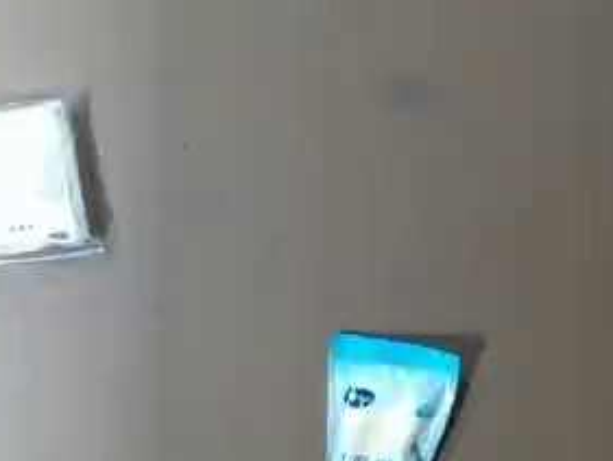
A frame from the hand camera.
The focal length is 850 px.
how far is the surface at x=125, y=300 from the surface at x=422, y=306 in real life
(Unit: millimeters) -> Straight line: 213 mm.
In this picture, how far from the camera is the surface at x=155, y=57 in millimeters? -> Close to 598 mm.
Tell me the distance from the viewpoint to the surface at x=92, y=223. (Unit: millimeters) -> Looks like 606 mm.
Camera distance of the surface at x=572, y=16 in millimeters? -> The depth is 587 mm.
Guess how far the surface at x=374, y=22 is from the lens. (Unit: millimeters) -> It's about 592 mm away.
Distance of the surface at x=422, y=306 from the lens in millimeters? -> The camera is 603 mm from the surface at x=422, y=306.
